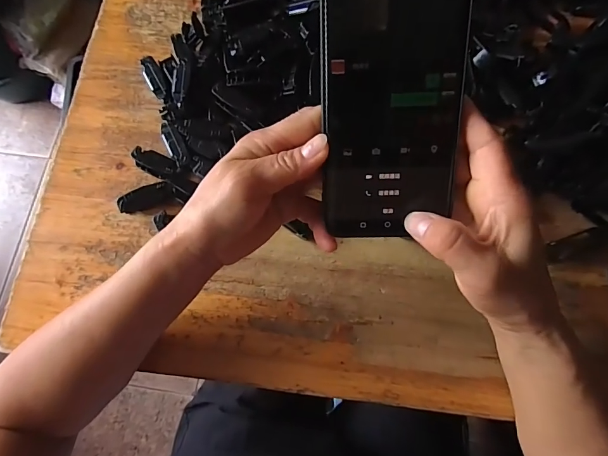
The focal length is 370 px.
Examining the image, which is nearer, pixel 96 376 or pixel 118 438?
pixel 96 376

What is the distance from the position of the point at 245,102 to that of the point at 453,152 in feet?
0.628

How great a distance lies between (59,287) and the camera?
1.039 feet

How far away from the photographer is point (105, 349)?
0.253m

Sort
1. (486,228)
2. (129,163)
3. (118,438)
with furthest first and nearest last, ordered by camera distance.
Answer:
(118,438)
(129,163)
(486,228)

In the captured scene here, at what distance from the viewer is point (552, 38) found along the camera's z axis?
0.373 meters

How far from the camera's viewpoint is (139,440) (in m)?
0.958

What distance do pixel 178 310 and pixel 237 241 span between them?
0.246 ft

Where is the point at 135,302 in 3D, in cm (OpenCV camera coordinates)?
(-11.0, 4.8, 24.2)

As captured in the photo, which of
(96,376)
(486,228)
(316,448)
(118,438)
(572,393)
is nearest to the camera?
(486,228)

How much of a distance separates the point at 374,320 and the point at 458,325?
2.65 inches

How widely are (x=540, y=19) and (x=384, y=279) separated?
32.1 cm

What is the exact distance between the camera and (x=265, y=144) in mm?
221

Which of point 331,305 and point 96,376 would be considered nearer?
point 96,376

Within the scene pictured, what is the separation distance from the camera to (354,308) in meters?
0.317

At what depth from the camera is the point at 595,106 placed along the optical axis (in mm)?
329

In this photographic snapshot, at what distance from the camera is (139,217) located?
335 millimetres

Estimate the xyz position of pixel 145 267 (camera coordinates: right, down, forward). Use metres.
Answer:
(-0.101, 0.025, 0.235)

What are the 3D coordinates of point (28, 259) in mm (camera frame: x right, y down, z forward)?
(-244, 27, 323)

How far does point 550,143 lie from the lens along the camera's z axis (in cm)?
33.5

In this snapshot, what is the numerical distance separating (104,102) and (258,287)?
0.239m

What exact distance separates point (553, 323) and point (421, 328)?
108 mm
